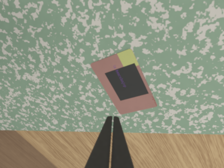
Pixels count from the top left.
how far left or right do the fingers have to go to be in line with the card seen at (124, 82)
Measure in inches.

Right 0.4 in.

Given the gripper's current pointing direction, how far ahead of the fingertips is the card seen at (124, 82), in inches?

Approximately 3.6 in.

